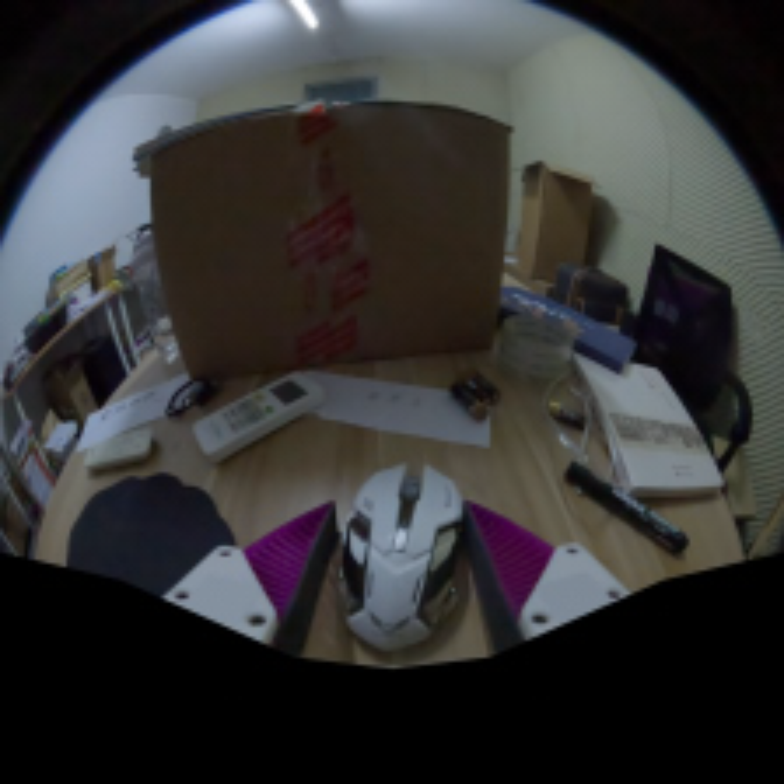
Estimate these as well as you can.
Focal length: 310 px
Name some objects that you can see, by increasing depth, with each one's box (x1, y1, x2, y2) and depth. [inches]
- white remote control: [192, 371, 326, 462], 9.5 in
- large cardboard box: [140, 102, 508, 378], 10.9 in
- battery: [452, 382, 490, 420], 11.9 in
- white paper sheet: [308, 371, 490, 448], 11.9 in
- clear plastic container: [500, 304, 578, 378], 12.7 in
- large cardboard box: [518, 161, 592, 284], 56.8 in

